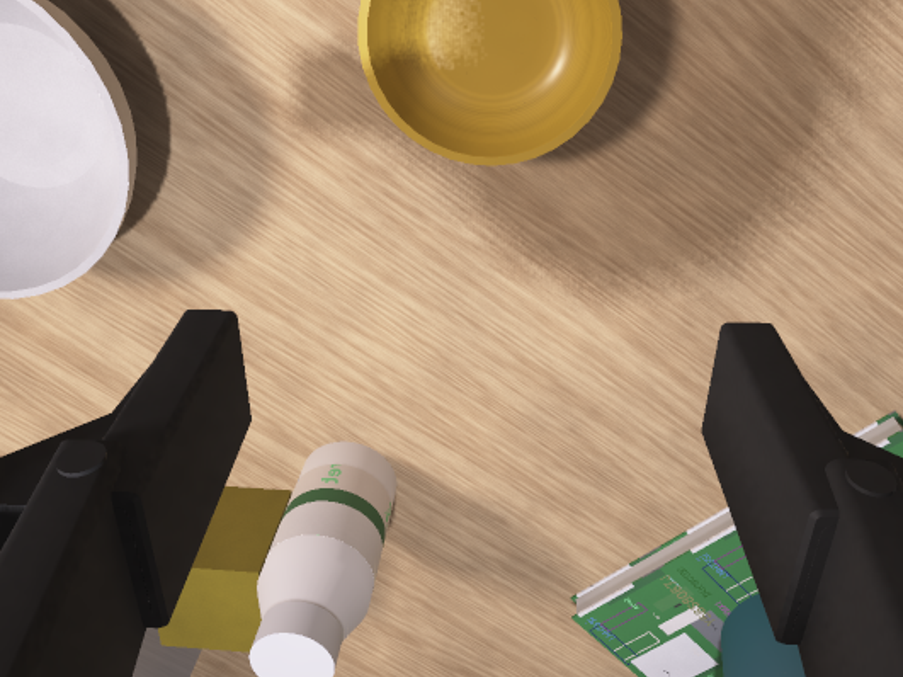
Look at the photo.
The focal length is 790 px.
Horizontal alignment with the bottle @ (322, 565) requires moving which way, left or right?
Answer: Left
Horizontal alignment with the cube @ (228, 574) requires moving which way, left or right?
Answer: Left
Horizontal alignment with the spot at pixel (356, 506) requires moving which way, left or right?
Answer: Left
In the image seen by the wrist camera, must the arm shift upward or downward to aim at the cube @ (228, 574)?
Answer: Down
